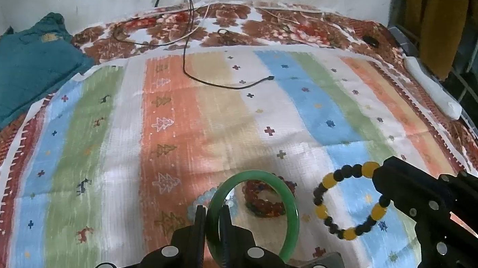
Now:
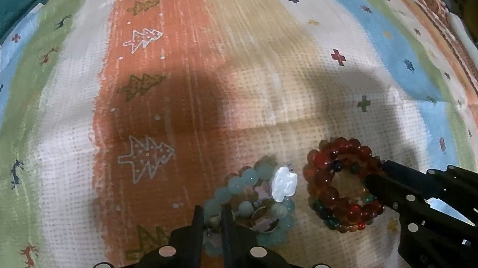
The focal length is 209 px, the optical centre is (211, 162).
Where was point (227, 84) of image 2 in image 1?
[206, 151]
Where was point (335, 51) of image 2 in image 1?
[267, 127]
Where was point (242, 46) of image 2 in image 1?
[215, 131]
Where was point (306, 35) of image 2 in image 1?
[251, 121]
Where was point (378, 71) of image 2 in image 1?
[299, 133]
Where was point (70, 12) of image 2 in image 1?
[110, 92]
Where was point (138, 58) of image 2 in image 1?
[161, 135]
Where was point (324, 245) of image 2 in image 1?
[255, 225]
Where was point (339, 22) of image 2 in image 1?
[278, 106]
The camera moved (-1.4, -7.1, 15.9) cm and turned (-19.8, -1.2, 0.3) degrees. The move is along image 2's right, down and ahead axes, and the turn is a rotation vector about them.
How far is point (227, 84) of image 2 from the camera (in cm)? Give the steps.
In image 1: (206, 151)
Lens distortion: small
With the camera's turn undone = (206, 151) rotated by (19.8, 1.2, -0.3) degrees = (210, 74)
Parallax in x = 210 - 227 = -17 px
Pixels from centre = 210 - 211 = -1 px
Depth = (focal length * move right - pixels from centre * move ahead) / parallax = (209 * (-1.4) - (-1) * 15.9) / (-17) = (-292.6 - (-15.9)) / (-17) = -276.7 / (-17) = 16.3 cm
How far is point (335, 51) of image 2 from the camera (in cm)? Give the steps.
In image 1: (267, 127)
Lens distortion: too large to triangulate
Depth by eye: about 16.4 cm
